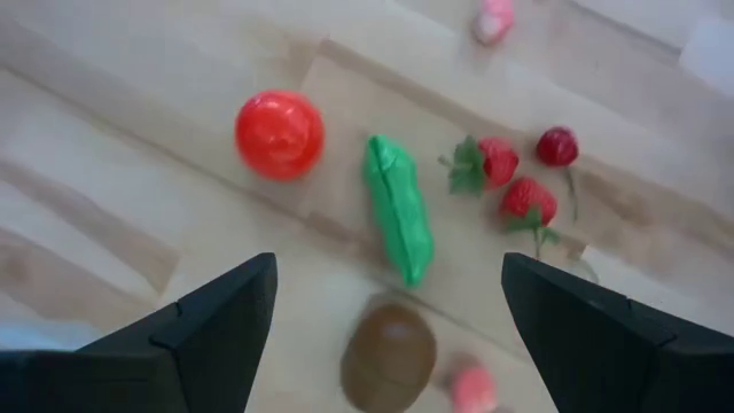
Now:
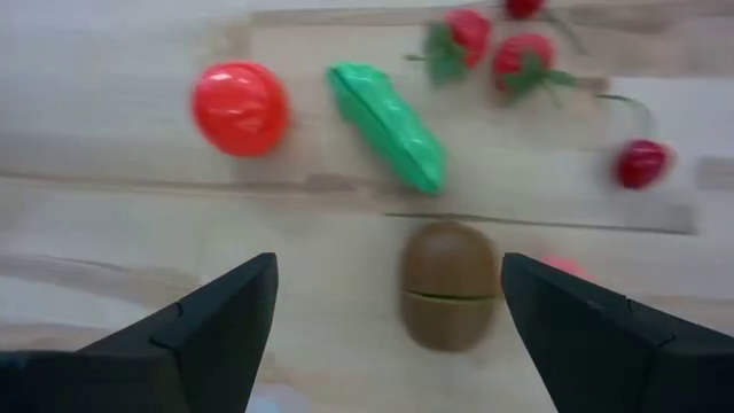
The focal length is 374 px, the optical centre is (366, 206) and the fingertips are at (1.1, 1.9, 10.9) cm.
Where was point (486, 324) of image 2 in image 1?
[403, 408]
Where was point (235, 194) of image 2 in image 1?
[243, 199]
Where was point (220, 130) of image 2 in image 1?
[254, 150]
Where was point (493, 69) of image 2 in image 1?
[503, 200]
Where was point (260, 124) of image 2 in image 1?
[289, 158]
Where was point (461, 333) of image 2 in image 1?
[381, 406]
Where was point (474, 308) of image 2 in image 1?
[399, 391]
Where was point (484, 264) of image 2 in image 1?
[423, 362]
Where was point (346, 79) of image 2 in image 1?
[381, 157]
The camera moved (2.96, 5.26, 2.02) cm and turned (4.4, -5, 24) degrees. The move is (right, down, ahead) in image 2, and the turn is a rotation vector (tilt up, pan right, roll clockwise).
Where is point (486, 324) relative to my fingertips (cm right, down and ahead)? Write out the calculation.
In image 1: (403, 408)
Lens distortion: small
Without the rotation = (403, 408) rotated by (-4.4, 5, -24) degrees = (529, 409)
Disparity in y = 409 - 324 = 85 px
Pixels from centre = 409 - 206 = 203 px
Depth = (focal length * move down - pixels from centre * move ahead) / disparity = (374 * 5.26 - 203 * 2.02) / 85 = (1967.24 - 410.06) / 85 = 1557.18 / 85 = 18.3 cm
Right of the camera = (x - centre x) * depth / focal length = (486 - 366) * 18.3 / 374 = 5.9 cm
Down from the camera = (y - centre y) * depth / focal length = (324 - 206) * 18.3 / 374 = 5.8 cm
From the fingertips = (right, down, depth) - fingertips = (5.9, 5.8, 18.3) - (1.1, 1.9, 10.9) = (4.8, 3.9, 7.4) cm
Would closing now pinch that exact spot? no
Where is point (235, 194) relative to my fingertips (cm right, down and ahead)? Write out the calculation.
In image 1: (243, 199)
Lens distortion: small
Without the rotation = (243, 199) rotated by (-4.4, 5, -24) degrees = (290, 270)
Disparity in y = 270 - 194 = 76 px
Pixels from centre = 270 - 206 = 64 px
Depth = (focal length * move down - pixels from centre * move ahead) / disparity = (374 * 5.26 - 64 * 2.02) / 76 = (1967.24 - 129.28) / 76 = 1837.96 / 76 = 24.2 cm
Right of the camera = (x - centre x) * depth / focal length = (235 - 366) * 24.2 / 374 = -8.5 cm
Down from the camera = (y - centre y) * depth / focal length = (194 - 206) * 24.2 / 374 = -0.8 cm
From the fingertips = (right, down, depth) - fingertips = (-8.5, -0.8, 24.2) - (1.1, 1.9, 10.9) = (-9.6, -2.7, 13.3) cm
Would closing now pinch that exact spot? no
